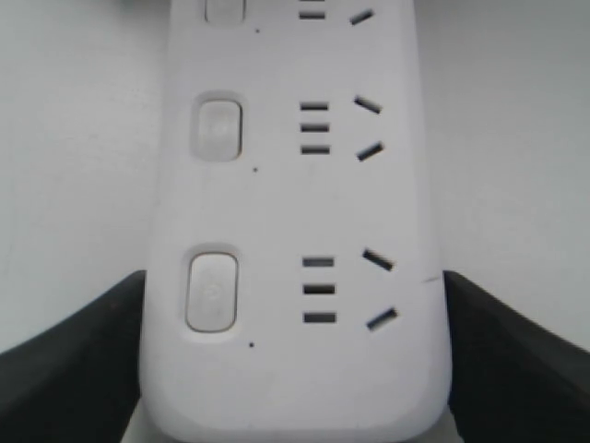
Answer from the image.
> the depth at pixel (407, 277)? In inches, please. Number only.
4.3
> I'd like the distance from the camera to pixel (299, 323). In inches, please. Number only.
4.1
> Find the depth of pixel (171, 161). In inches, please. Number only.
4.8
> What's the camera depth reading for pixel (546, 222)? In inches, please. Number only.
5.7
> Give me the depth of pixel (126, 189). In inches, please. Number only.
5.5
